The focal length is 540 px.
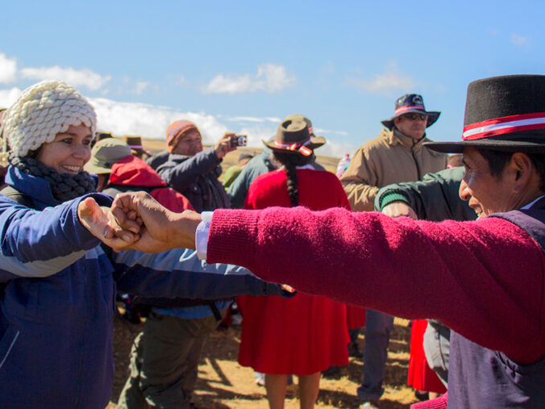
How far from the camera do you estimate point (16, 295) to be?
6.96ft

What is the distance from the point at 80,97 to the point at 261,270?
1647 mm

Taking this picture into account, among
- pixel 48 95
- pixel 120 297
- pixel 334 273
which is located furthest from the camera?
pixel 120 297

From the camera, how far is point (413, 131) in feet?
17.7

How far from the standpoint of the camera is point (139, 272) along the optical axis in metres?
2.50

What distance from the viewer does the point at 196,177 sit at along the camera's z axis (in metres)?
4.88

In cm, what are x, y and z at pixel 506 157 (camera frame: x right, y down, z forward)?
(74, -15, 169)

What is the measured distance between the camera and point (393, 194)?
3133mm

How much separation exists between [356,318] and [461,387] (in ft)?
11.4

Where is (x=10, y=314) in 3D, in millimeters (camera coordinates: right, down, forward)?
(-1021, 428, 2098)

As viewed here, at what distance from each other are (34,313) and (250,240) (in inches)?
48.8

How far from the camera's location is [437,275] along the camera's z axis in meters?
1.30

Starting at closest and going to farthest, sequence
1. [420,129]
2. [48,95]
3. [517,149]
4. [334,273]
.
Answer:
[334,273], [517,149], [48,95], [420,129]

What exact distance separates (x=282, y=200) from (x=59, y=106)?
2.15 m

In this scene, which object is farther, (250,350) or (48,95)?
(250,350)

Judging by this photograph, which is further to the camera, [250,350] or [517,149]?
[250,350]

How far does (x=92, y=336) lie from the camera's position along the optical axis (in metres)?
2.22

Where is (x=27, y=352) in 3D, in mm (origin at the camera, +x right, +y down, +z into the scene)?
(-947, 572, 2074)

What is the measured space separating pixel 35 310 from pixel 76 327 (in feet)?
0.58

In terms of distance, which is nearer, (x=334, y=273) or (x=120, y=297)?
(x=334, y=273)

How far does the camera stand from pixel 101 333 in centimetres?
226

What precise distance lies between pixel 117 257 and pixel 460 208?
211 cm

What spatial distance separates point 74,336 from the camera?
2.16 meters
